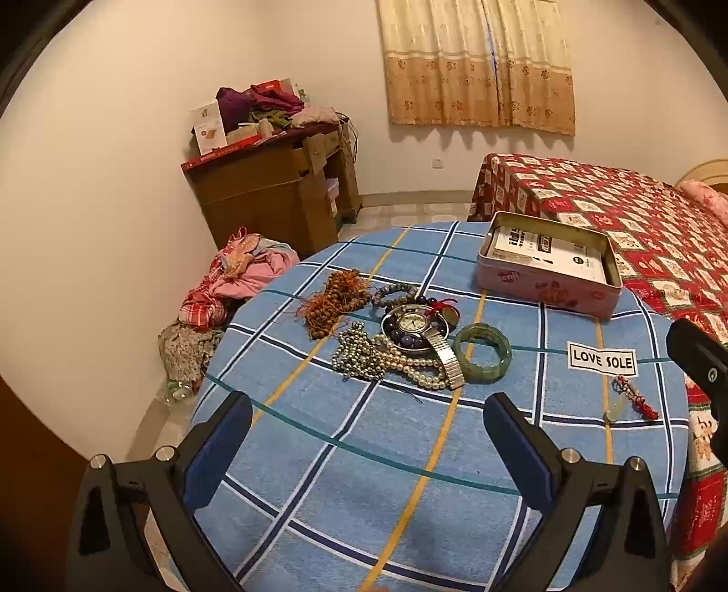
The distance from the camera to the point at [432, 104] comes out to 157 cm.
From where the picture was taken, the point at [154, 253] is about 91 cm away.
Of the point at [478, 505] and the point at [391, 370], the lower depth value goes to the point at [478, 505].
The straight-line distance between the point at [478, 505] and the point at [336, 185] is 180 cm.
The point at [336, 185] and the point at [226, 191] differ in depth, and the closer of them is the point at [226, 191].
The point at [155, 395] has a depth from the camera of 89 cm.
